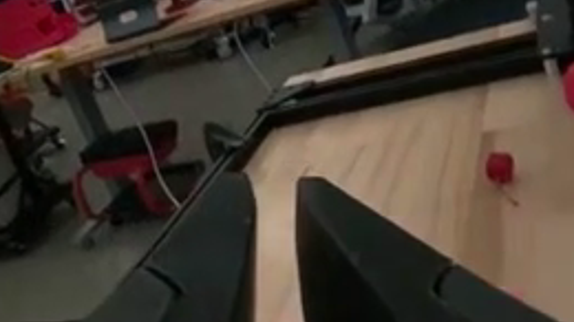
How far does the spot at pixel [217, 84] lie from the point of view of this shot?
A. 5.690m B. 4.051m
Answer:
B
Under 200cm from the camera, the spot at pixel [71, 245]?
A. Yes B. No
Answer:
B
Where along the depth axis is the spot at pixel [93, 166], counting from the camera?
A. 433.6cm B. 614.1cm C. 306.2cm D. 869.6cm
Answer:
C
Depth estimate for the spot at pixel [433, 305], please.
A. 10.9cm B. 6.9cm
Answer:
B
